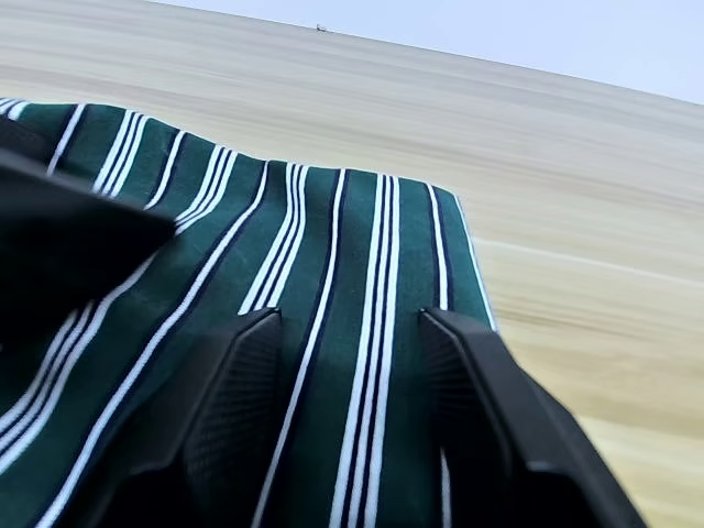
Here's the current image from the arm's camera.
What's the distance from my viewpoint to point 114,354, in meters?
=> Roughly 0.093m.
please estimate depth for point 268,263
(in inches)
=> Point 268,263 sits about 4.8in away.
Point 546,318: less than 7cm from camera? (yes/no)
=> no
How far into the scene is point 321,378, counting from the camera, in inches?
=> The depth is 3.7in.
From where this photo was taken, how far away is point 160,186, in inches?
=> I'd estimate 5.6in.
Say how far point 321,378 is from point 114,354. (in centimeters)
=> My estimate is 5.8cm.
